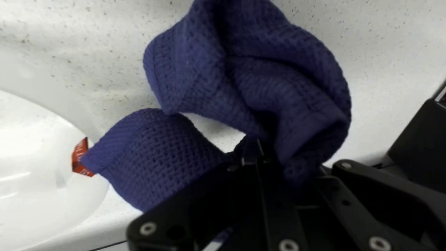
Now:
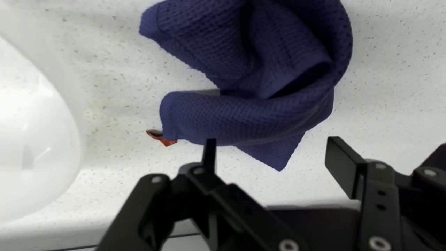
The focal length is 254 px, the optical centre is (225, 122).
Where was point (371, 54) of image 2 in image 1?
[345, 37]
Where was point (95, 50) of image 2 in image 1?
[99, 81]
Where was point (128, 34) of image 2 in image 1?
[125, 63]
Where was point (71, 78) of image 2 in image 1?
[83, 107]
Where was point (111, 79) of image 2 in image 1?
[116, 101]
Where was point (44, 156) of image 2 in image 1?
[73, 176]
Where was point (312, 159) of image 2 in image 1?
hidden
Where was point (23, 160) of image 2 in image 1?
[57, 182]
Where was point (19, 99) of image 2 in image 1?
[42, 133]
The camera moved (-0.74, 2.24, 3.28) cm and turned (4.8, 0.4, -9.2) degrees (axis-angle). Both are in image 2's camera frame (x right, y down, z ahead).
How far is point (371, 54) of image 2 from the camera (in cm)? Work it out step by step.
Match in image 1: (345, 37)
Lens distortion: small
Corrected for the turn = (345, 37) rotated by (-4.8, -0.4, 9.2) degrees = (350, 80)
Parallax in y = 80 - 54 = 26 px
Pixels from centre = 80 - 122 = -42 px
Depth = (focal length · move down - pixels from centre · move ahead) / parallax = (254 · 2.24 - (-42) · 3.28) / 26 = (568.96 - (-137.76)) / 26 = 706.72 / 26 = 27.2 cm
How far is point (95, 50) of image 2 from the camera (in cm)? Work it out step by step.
Match in image 1: (99, 81)
Lens distortion: small
Corrected for the turn = (99, 81) rotated by (-4.8, -0.4, 9.2) degrees = (105, 83)
Parallax in y = 83 - 50 = 33 px
Pixels from centre = 83 - 122 = -39 px
Depth = (focal length · move down - pixels from centre · move ahead) / parallax = (254 · 2.24 - (-39) · 3.28) / 33 = (568.96 - (-127.92)) / 33 = 696.88 / 33 = 21.1 cm
